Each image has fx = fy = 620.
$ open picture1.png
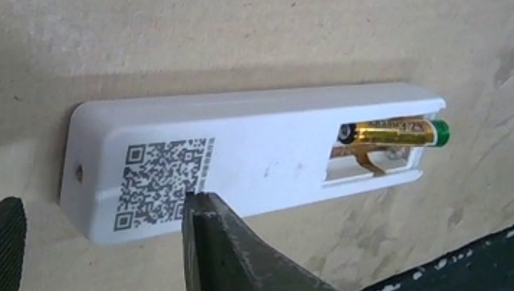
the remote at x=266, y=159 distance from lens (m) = 0.191
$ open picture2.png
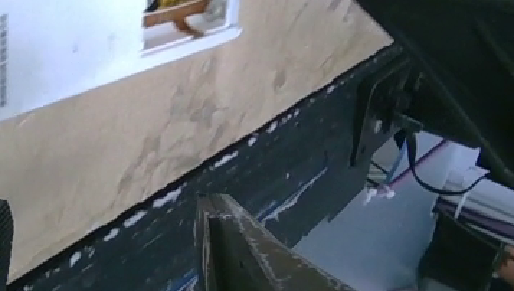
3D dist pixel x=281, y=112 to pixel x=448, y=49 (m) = 0.159
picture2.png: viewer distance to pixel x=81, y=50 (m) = 0.169
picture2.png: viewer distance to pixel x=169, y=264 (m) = 0.304
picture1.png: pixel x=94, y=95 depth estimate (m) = 0.165
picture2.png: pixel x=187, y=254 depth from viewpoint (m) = 0.318
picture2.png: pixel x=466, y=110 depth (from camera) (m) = 0.215
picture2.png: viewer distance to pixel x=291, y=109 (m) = 0.371
